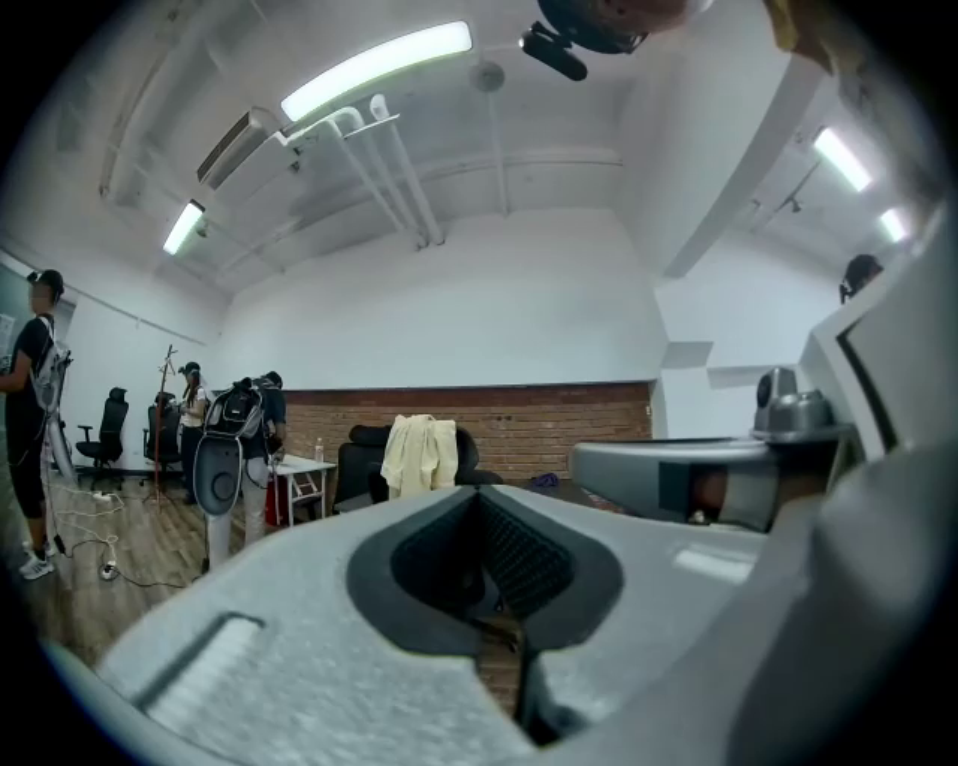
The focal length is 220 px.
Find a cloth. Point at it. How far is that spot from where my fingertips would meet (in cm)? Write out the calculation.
Where the fingertips would meet: pixel (495, 483), depth ≈ 11.0 cm
Cloth: pixel (421, 461), depth ≈ 61.4 cm
Ahead = object depth - fingertip depth = 61.4 - 11.0 = 50.4 cm
Right of the fingertips ≈ -17.7 cm
Down from the fingertips ≈ 18.1 cm
Total distance = √(ahead² + right² + down²) = √(50.4² + (-17.7)² + 18.1²) = 56.4 cm
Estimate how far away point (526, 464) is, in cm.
156.9
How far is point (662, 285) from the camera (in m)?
1.307
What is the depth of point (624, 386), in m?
1.554
